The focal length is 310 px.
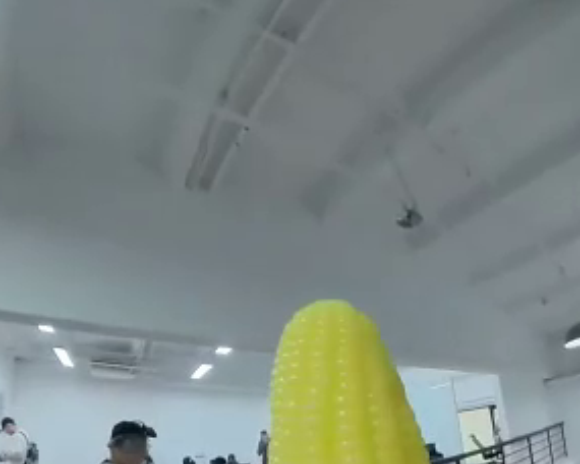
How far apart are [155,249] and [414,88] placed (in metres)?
2.228

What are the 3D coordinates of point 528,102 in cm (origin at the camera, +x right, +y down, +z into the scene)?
(188.5, -123.9, 220.0)

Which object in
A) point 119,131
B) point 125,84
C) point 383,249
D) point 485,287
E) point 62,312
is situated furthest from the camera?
point 485,287

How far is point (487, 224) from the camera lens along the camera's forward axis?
3.347m

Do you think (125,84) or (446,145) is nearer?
(125,84)

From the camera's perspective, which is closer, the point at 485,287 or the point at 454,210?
the point at 454,210

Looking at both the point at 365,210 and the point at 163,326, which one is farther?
the point at 365,210

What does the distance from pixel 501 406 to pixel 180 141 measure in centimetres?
573.1

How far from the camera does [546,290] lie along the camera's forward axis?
4.074 metres

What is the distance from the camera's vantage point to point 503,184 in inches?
113.32

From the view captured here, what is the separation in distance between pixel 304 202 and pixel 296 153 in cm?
64.5

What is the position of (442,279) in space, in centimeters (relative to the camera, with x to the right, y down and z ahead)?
(217.5, 59.7, 406.1)

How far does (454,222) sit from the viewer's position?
3.399 meters

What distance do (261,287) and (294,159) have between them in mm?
1141

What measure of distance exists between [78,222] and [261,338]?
1583 mm

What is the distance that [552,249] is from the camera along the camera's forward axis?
11.264ft

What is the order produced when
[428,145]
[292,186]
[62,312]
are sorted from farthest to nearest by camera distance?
[292,186] > [428,145] > [62,312]

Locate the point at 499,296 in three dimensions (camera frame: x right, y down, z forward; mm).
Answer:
(3513, 891, 4395)

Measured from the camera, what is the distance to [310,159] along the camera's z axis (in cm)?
280.1

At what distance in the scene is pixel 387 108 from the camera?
2.415 m

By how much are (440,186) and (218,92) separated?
87.22 inches

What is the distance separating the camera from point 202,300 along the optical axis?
2.248 meters

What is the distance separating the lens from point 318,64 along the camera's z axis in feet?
7.029
